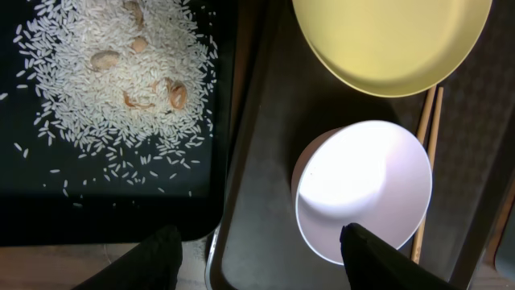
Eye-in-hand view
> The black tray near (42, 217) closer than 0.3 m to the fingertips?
Yes
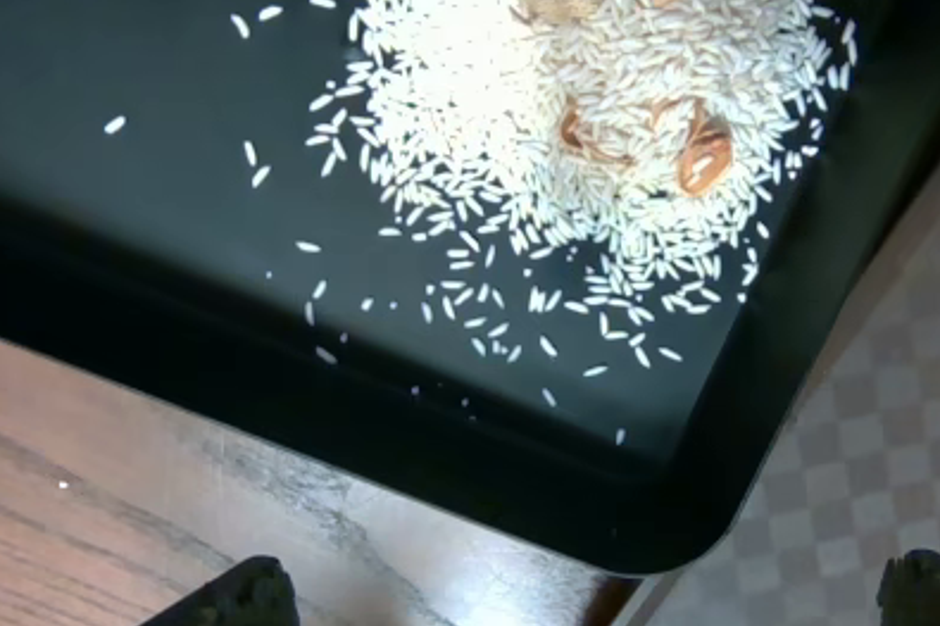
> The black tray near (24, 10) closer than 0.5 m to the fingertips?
Yes
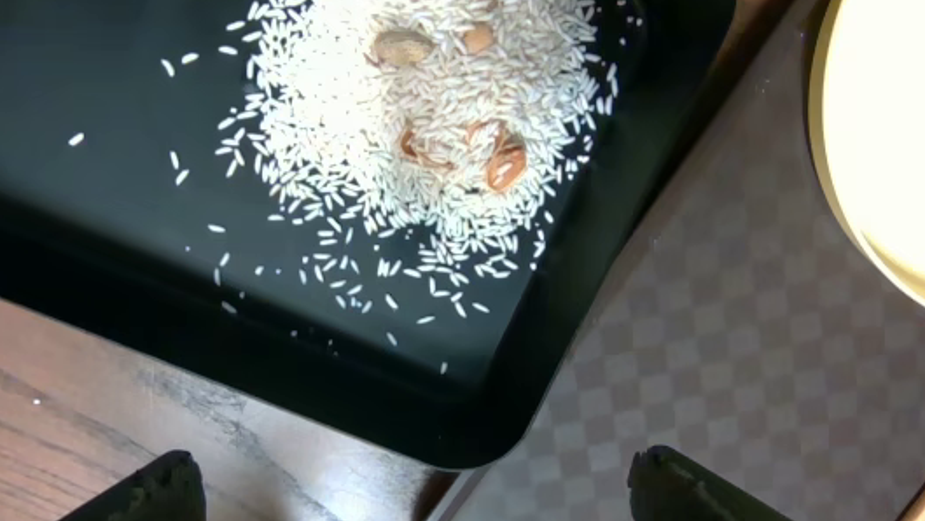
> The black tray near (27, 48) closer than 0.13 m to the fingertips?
No
